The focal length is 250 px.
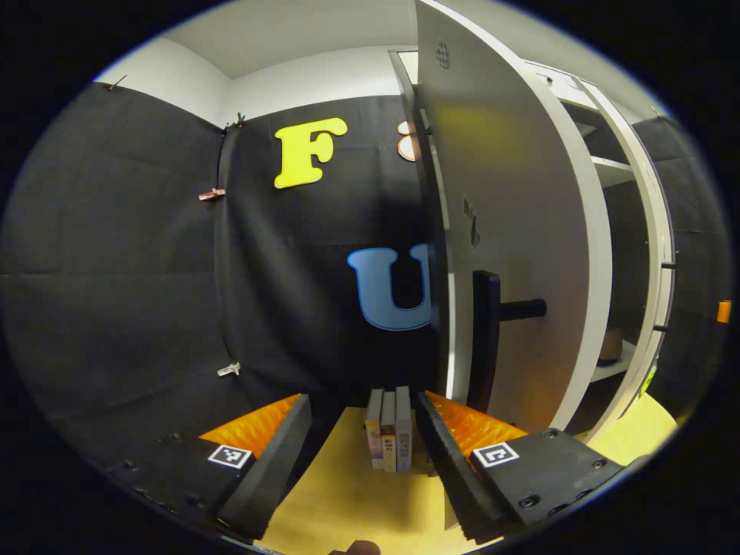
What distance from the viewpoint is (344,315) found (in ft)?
2.846

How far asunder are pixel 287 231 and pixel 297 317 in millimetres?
360

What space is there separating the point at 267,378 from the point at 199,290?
0.456 metres

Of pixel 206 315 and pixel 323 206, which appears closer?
pixel 206 315

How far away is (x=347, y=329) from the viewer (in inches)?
34.25

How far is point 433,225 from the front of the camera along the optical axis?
33.6cm

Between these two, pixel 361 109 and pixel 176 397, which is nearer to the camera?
pixel 176 397

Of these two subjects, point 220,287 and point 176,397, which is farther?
point 220,287

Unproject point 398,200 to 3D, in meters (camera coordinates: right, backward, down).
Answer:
(0.102, -0.819, -0.304)

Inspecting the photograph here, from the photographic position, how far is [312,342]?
866mm

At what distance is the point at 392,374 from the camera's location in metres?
0.872

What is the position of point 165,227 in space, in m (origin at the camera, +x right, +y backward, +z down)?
(-0.635, -0.555, -0.183)

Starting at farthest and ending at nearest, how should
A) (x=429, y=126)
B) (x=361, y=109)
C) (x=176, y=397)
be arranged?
(x=361, y=109)
(x=176, y=397)
(x=429, y=126)

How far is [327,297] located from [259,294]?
258 millimetres

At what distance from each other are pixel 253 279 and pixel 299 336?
0.294 meters

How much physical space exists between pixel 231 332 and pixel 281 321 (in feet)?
0.659

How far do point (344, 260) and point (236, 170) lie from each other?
631 millimetres

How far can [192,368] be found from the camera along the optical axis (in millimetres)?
572

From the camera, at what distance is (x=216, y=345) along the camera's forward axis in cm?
70.4

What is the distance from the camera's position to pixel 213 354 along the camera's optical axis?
678 millimetres

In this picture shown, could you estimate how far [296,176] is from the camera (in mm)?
832

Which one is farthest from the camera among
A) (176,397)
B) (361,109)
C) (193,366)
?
(361,109)

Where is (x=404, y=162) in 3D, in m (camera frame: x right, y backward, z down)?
(0.128, -0.803, -0.477)
